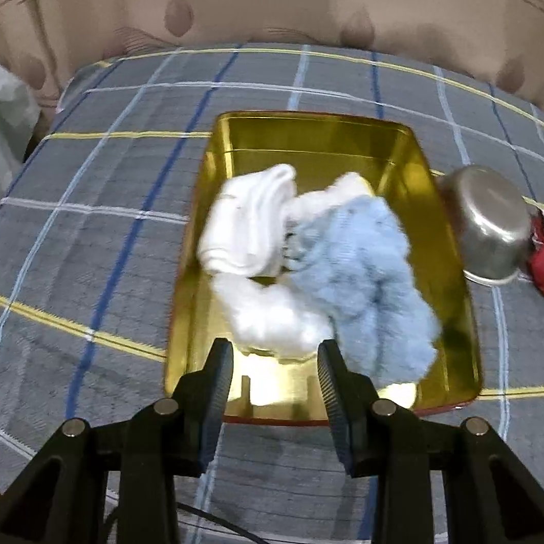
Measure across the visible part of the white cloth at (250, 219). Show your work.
Physical size ≈ 5.4 cm
Edge pixels: (209, 211), (284, 226)
Apparent size = √((284 − 209)² + (226 − 211)²) = 76 px
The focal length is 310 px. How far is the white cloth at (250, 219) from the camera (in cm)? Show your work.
Distance = focal length × physical size ÷ apparent size = 310 × 5.4 ÷ 76 = 22.0 cm
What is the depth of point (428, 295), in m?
0.213
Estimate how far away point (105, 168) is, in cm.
28.3
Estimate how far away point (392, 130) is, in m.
0.252
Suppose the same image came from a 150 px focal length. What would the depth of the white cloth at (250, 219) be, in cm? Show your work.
Distance = focal length × physical size ÷ apparent size = 150 × 5.4 ÷ 76 = 10.7 cm
